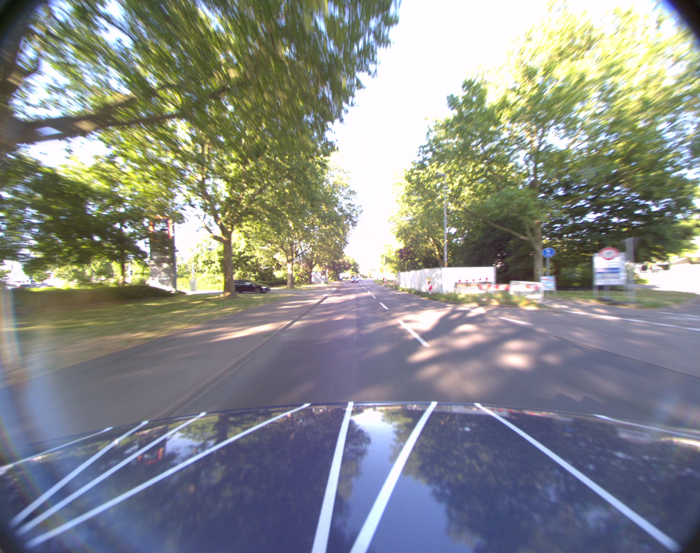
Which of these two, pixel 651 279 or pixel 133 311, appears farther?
pixel 651 279

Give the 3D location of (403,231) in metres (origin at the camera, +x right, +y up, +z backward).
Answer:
(7.19, 6.64, -33.81)

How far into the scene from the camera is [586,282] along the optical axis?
19.9 m

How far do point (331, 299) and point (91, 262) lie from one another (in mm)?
14954

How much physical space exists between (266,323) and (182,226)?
17781 mm

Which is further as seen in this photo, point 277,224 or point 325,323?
point 277,224

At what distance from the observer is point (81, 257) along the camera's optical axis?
56.4ft

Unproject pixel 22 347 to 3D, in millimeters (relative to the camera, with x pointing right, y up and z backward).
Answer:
(-7800, -1628, -5833)

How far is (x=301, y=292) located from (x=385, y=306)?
16279mm

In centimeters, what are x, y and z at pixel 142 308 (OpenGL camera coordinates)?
(-1207, -170, -1419)

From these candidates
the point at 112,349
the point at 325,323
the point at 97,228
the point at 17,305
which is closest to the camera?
the point at 112,349

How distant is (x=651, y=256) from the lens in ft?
57.0

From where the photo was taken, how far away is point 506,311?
10.7 meters

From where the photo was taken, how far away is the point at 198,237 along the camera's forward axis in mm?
59872

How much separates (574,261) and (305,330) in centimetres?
2210

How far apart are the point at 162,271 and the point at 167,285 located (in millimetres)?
1331

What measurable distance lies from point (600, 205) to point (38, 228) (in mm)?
35988

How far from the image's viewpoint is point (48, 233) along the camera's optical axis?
13.7 metres

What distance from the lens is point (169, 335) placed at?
23.6 feet

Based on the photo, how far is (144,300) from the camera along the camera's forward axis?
19083 millimetres

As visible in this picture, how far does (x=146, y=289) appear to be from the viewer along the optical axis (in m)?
19.7

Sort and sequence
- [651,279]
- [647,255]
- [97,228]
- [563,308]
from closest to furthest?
1. [563,308]
2. [97,228]
3. [647,255]
4. [651,279]

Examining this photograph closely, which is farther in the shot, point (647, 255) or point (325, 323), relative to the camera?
point (647, 255)
